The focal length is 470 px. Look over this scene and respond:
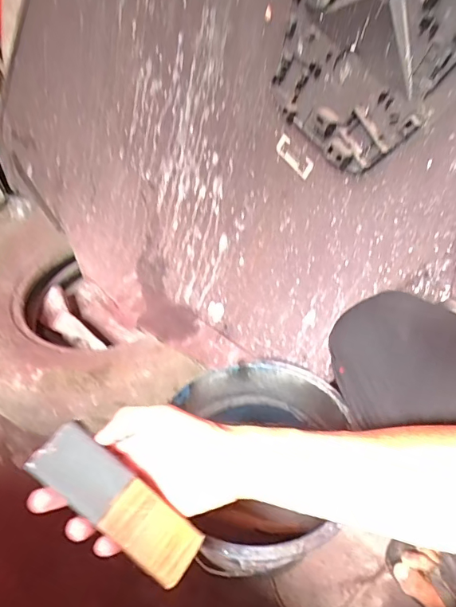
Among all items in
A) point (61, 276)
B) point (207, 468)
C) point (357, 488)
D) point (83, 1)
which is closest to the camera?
point (357, 488)

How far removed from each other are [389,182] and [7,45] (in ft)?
2.755

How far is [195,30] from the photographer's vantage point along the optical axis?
2.089 ft

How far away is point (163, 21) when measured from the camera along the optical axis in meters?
0.669

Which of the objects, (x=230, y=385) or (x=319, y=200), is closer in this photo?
(x=319, y=200)

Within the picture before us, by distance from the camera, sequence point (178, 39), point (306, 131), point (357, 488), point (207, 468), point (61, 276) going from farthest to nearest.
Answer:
point (61, 276), point (178, 39), point (306, 131), point (207, 468), point (357, 488)

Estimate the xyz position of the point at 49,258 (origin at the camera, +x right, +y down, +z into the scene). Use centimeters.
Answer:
(-39.4, -9.9, 103.5)

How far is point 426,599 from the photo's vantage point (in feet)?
2.047

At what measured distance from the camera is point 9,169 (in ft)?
3.437

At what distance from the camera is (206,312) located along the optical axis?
79.3 centimetres

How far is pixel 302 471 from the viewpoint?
1.300 ft

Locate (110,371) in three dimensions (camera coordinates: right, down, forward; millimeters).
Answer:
(-189, 110, 756)

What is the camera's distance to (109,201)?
2.941ft

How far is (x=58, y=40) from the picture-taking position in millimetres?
807

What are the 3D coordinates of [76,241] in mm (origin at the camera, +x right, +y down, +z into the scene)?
(-316, -129, 985)

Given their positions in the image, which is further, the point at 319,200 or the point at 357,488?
the point at 319,200

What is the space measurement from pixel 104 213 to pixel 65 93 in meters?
0.221

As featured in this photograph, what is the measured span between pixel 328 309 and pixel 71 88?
0.608 metres

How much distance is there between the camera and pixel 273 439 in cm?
40.3

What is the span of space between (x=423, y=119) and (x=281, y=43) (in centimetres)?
19.9

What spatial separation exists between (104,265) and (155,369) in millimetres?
283

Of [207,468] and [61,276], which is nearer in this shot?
[207,468]

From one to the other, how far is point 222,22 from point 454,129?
0.329 metres
